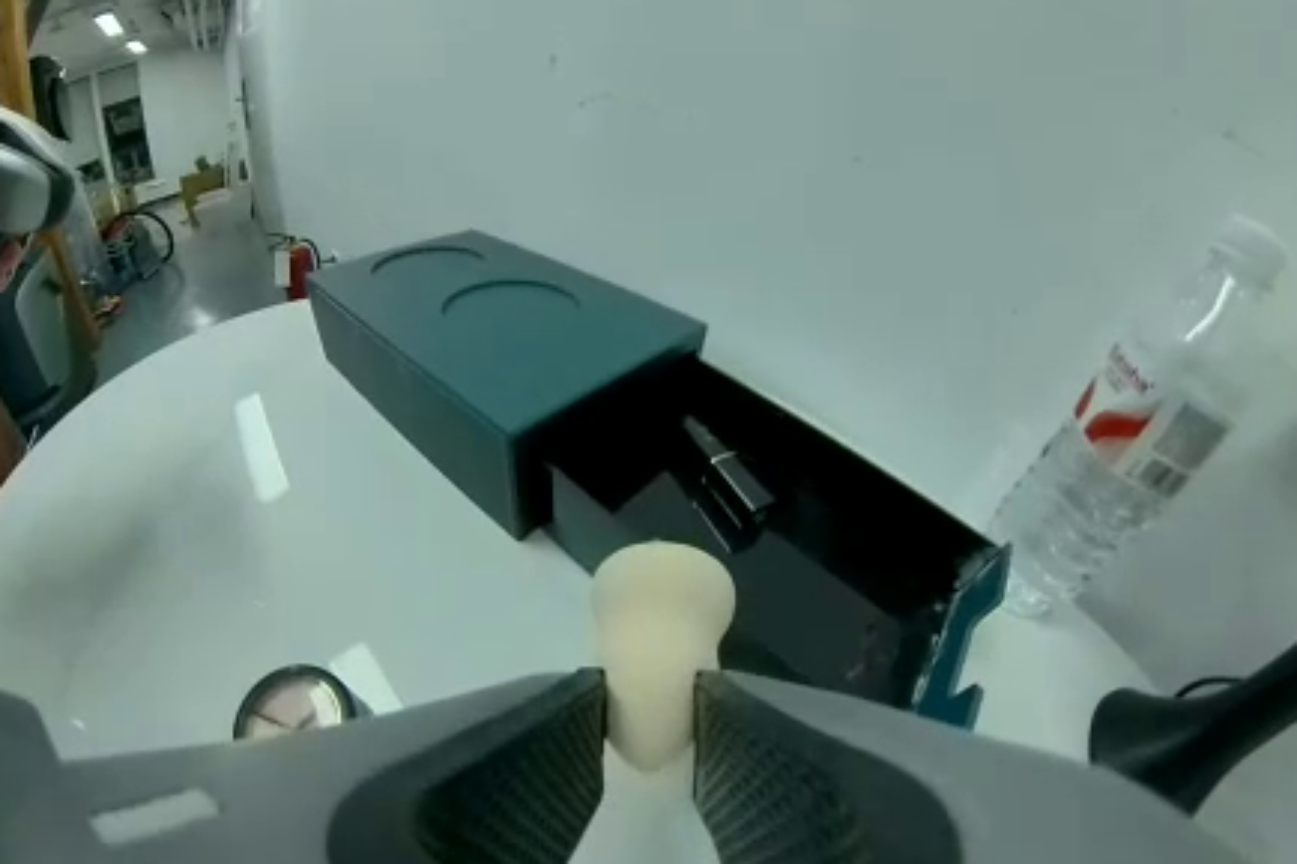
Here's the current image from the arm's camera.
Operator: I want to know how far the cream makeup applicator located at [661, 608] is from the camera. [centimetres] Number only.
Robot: 11.9
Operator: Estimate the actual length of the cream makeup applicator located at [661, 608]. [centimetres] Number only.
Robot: 6.1
